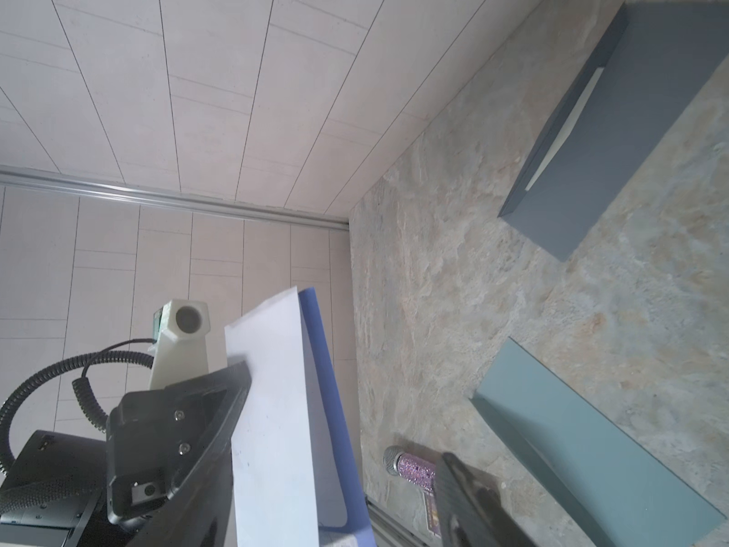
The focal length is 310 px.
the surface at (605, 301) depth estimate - 35.3 centimetres
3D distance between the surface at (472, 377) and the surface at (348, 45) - 49.6 centimetres
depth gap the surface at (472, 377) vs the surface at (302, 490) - 34.6 centimetres
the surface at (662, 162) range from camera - 32.5 centimetres
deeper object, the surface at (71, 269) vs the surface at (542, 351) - The surface at (71, 269)
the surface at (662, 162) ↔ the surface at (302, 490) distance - 40.4 centimetres
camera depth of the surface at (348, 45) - 45.5 centimetres
